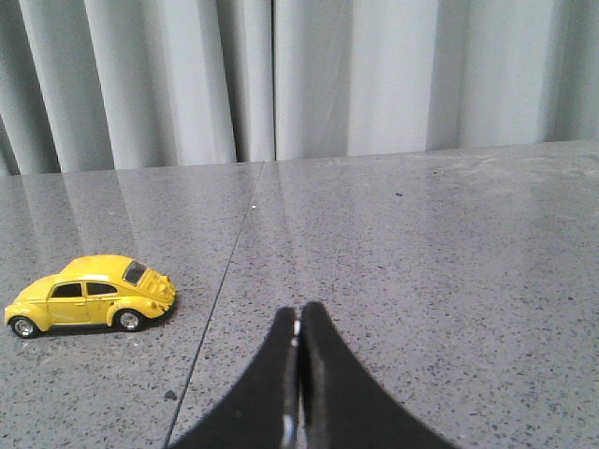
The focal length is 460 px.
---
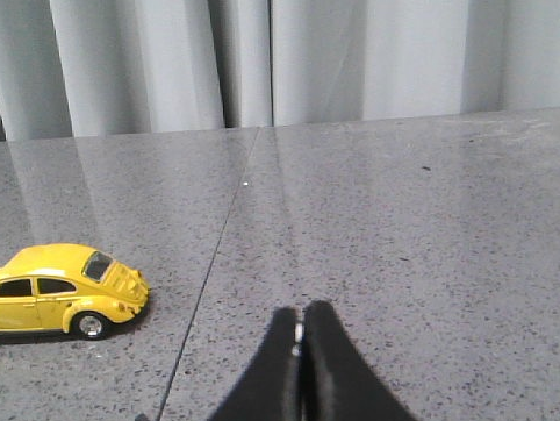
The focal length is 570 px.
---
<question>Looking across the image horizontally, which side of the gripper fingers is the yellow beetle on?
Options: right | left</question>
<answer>left</answer>
